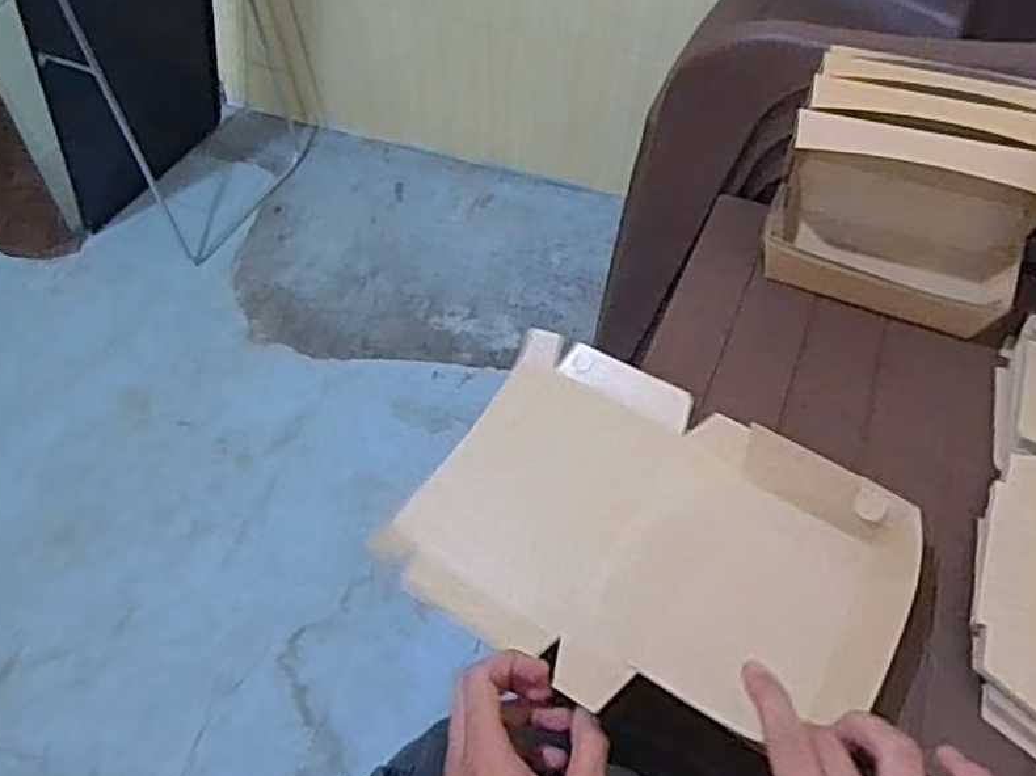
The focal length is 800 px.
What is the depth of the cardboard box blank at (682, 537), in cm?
53.4
